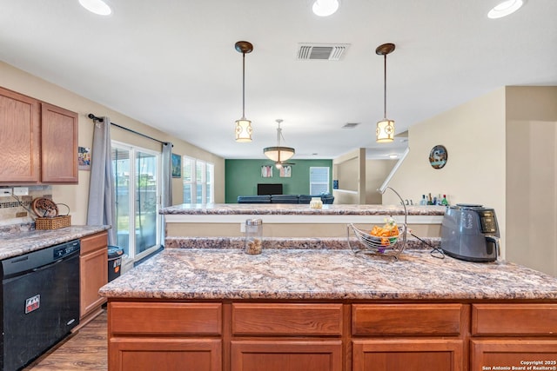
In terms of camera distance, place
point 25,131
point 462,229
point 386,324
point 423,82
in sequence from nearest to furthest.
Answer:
point 386,324 < point 462,229 < point 25,131 < point 423,82

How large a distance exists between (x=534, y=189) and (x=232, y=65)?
3.24m

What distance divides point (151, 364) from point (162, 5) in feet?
6.21

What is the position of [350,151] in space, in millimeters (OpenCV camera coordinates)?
(2261, -1069, 7641)

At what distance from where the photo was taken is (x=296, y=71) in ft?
7.34

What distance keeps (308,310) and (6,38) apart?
2.70m

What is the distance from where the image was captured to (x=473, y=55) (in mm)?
1938

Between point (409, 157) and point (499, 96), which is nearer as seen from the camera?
point (499, 96)

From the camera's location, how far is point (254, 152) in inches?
314

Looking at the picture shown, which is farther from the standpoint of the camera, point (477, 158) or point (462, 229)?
point (477, 158)

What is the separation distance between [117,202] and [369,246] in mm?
3835

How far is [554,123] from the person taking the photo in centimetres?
250

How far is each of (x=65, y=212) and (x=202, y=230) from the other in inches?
79.2

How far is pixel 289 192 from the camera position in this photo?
10.1 metres

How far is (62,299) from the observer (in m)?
2.02

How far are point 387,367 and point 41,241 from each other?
8.14 ft

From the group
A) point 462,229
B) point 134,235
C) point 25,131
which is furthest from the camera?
point 134,235

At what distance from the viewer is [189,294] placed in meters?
1.10

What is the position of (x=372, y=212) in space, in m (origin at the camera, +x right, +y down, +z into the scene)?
(0.68, 0.20, 1.77)

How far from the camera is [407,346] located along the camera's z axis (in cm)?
110

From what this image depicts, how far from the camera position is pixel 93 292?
7.90ft

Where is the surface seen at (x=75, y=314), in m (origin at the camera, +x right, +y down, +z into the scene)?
(-1.82, 1.16, 2.17)
